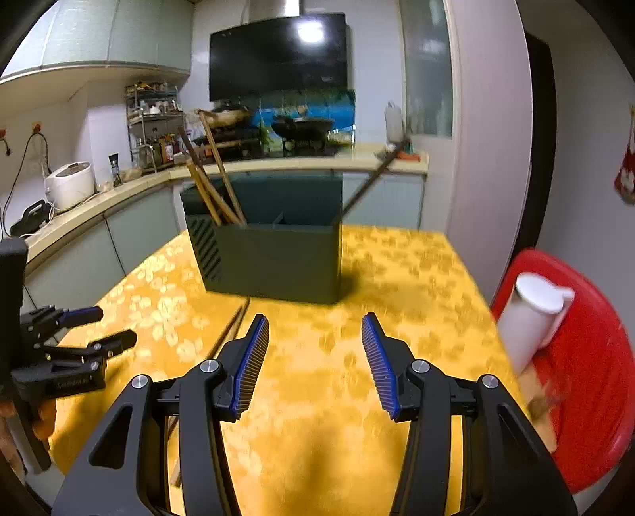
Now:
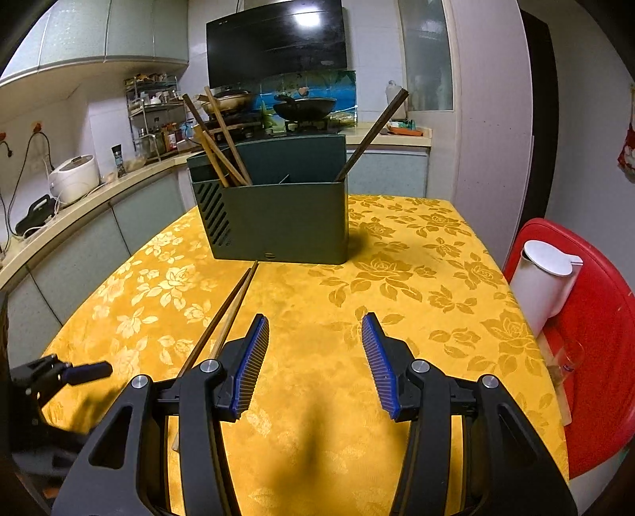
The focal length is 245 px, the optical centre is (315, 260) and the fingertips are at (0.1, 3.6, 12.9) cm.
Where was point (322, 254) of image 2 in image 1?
[313, 295]
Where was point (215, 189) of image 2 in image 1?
[207, 226]
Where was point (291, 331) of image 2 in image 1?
[281, 377]
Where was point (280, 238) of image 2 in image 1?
[272, 279]
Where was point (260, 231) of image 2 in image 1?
[252, 271]
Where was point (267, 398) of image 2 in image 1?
[259, 441]
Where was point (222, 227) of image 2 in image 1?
[214, 264]
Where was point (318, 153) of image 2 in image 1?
[313, 195]
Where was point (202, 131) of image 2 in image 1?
[194, 166]
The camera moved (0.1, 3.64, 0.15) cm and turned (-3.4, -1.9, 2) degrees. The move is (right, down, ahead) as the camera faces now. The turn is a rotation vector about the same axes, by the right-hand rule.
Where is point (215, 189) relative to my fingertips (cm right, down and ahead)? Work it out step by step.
Same point in image 1: (207, 226)
Lens distortion: too large to triangulate
Depth by eye ≈ 29.5 cm
Right of the camera ≈ -13.2 cm
Down from the camera ≈ -9.4 cm
From the fingertips = (right, down, depth) - fingertips = (-13.2, -9.4, 29.5) - (0.1, 3.6, 12.9) = (-13.3, -13.0, 16.6) cm
Between the fingers? no
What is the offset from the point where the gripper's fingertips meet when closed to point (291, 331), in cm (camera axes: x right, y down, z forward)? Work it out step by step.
Same point in image 1: (281, 377)
Lens distortion: too large to triangulate
Depth by eye ≈ 23.5 cm
Right of the camera ≈ -2.4 cm
Down from the camera ≈ 7.0 cm
From the fingertips = (right, down, depth) - fingertips = (-2.4, 7.0, 23.5) - (0.1, 3.6, 12.9) = (-2.5, 3.4, 10.6) cm
Between the fingers? no
